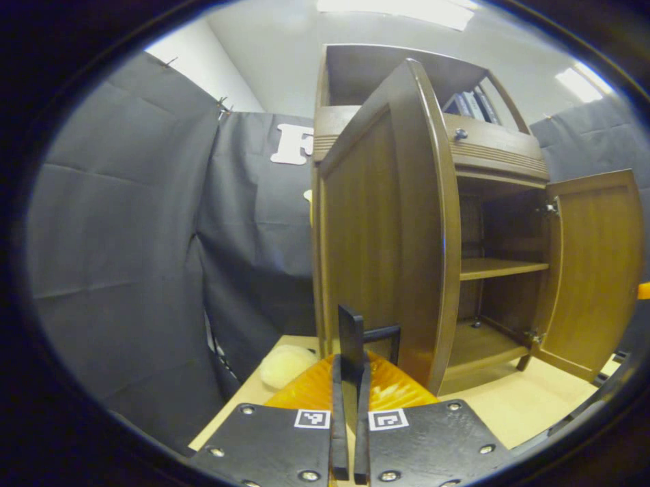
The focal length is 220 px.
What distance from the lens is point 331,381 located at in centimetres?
9.6

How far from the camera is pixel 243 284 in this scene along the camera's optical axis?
86.8cm

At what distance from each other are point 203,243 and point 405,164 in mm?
947

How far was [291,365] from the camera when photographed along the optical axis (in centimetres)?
50.7

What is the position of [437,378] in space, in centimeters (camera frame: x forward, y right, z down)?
(10.8, 7.4, 10.6)

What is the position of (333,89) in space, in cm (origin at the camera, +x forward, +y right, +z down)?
(59.5, 1.0, -62.8)

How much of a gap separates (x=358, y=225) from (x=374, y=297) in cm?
8.6

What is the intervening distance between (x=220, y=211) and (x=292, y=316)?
1.951ft

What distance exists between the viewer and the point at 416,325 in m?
0.129

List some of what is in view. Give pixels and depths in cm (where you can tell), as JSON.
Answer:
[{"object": "flat shelf", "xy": [500, 268]}, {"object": "slim dark handle", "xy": [349, 340], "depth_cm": 11.2}, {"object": "cabinet", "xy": [479, 161], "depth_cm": 27.4}, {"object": "pale wood-grain table", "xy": [527, 401]}, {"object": "round knob", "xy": [459, 134], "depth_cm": 27.3}]

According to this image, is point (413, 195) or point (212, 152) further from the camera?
point (212, 152)

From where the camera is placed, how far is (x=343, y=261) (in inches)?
10.88

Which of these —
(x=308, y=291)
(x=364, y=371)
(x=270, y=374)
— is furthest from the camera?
(x=308, y=291)

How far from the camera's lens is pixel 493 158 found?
270 millimetres

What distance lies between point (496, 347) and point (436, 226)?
1.828 ft

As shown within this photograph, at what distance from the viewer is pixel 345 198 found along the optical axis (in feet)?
0.863

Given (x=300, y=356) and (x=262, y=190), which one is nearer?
(x=300, y=356)

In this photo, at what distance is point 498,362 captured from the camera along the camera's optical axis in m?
0.322
